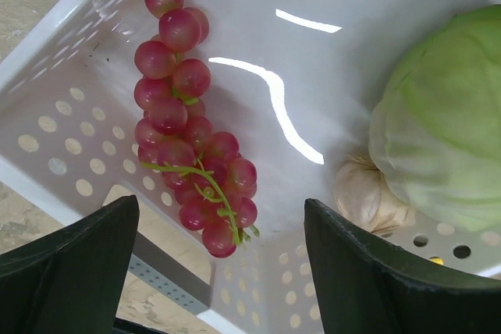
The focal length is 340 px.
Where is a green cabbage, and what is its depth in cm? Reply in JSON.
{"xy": [479, 108], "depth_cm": 12.3}
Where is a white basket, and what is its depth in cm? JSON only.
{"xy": [42, 127], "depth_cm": 14.9}
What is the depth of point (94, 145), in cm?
17.1
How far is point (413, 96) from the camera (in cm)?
14.2
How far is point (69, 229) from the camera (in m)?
0.102
